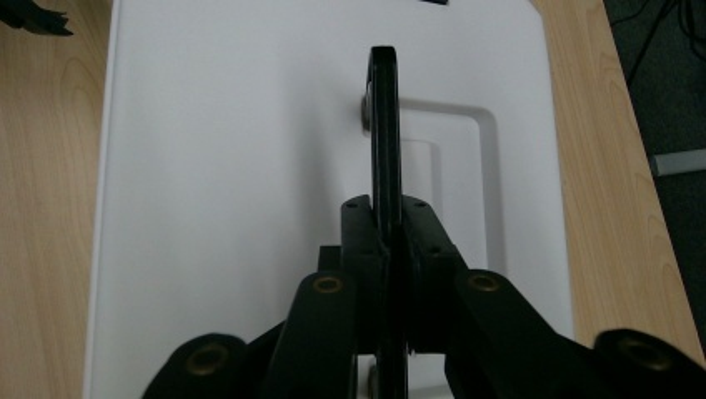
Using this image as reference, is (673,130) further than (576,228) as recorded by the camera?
Yes

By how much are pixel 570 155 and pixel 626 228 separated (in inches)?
3.49

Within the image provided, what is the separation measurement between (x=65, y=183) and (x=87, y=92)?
0.218 feet

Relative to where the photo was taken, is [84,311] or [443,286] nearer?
[443,286]

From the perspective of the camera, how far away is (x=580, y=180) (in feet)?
1.096

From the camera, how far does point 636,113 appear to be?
118.0 centimetres

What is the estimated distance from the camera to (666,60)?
122.9 cm

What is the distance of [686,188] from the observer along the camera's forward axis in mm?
1192

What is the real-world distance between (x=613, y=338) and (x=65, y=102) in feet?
1.059

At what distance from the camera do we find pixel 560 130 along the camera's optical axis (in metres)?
0.337

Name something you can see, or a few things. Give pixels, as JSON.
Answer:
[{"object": "box", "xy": [252, 167]}]

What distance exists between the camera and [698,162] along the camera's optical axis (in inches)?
45.76

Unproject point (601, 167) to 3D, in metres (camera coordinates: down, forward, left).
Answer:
(-0.030, 0.341, -0.237)

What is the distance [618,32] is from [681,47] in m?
0.256

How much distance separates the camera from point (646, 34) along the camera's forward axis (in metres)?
1.226

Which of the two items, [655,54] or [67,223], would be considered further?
[655,54]

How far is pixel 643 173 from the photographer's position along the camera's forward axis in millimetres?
350

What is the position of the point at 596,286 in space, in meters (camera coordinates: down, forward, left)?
(0.079, 0.324, -0.221)
